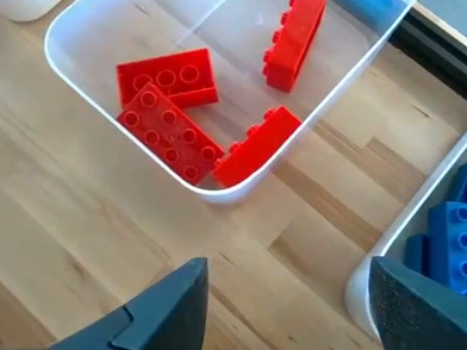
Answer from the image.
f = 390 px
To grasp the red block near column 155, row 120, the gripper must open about 0.031 meters.
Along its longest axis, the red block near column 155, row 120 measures 0.065 meters.
